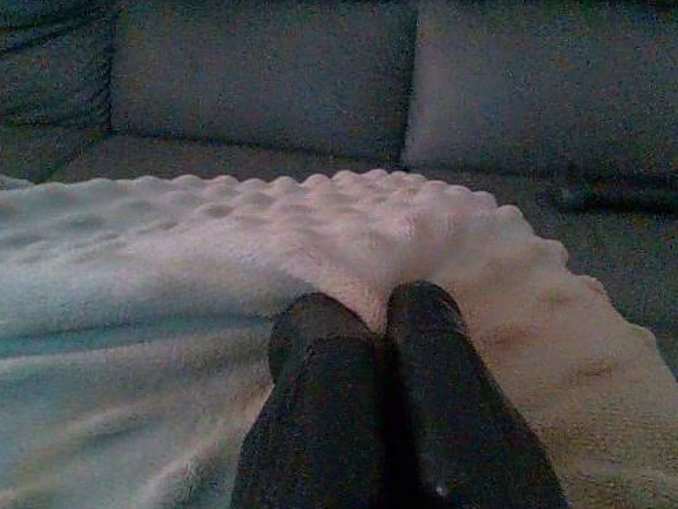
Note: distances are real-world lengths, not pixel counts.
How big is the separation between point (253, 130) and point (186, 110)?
0.407ft

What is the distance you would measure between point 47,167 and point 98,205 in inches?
32.34

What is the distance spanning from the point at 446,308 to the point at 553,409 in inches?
1.32

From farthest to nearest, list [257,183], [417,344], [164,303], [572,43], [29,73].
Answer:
[29,73] > [572,43] > [257,183] > [164,303] > [417,344]

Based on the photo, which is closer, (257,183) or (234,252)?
(234,252)

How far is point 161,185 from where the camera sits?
178mm

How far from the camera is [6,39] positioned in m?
0.96

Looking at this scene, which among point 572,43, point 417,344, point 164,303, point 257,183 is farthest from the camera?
point 572,43

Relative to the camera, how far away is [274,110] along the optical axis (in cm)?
93.9

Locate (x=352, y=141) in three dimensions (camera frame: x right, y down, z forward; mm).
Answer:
(22, -188, 941)

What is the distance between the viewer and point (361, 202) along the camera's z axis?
0.17 metres

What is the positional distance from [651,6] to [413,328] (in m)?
0.96

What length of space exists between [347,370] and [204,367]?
0.04 metres

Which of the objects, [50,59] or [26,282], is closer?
[26,282]

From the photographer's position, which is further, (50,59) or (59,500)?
(50,59)

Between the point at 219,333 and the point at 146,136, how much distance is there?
3.176 ft

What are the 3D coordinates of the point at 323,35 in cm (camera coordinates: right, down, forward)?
(-2.5, -35.5, 91.9)

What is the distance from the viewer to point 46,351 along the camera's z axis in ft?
0.34

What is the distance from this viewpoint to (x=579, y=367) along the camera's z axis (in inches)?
4.35

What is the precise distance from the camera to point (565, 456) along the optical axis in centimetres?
9.4

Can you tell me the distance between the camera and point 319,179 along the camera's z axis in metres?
0.18

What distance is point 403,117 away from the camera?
932 millimetres

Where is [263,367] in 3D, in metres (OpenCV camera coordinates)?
(-0.014, 0.021, 0.102)
